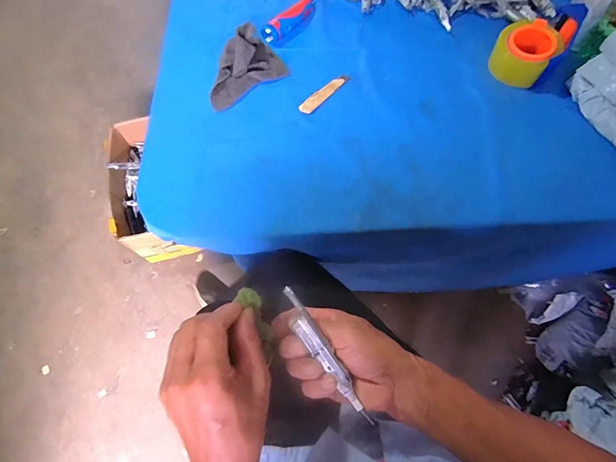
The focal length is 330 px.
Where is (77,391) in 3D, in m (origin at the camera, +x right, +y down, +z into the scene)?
(-0.675, 0.472, 0.988)

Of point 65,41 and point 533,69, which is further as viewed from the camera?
point 65,41

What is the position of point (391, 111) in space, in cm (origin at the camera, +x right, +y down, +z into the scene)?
(14.3, -20.3, 56.6)

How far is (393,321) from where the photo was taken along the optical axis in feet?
3.61

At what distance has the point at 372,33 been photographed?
639 millimetres

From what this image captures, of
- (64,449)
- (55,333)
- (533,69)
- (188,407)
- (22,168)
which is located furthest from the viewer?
(22,168)

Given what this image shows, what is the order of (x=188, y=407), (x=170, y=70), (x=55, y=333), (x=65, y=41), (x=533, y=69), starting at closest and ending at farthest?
(x=188, y=407)
(x=533, y=69)
(x=170, y=70)
(x=55, y=333)
(x=65, y=41)

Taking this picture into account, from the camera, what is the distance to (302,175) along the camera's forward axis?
520 millimetres

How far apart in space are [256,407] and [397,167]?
1.314ft

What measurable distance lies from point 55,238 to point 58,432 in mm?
632

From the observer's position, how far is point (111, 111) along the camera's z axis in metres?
1.39

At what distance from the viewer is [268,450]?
434 mm

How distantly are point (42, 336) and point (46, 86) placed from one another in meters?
1.00

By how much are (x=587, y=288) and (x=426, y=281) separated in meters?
0.61

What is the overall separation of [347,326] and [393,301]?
2.700 ft

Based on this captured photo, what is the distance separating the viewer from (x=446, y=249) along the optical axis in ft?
1.84

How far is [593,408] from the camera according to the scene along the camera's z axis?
73.8 centimetres

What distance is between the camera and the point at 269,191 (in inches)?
20.16

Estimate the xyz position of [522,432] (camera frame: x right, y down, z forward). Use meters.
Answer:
(0.199, 0.187, 0.293)

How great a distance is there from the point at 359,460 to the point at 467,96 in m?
0.56

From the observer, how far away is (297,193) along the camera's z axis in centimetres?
51.0

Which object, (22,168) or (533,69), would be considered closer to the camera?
(533,69)

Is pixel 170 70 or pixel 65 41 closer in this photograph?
pixel 170 70
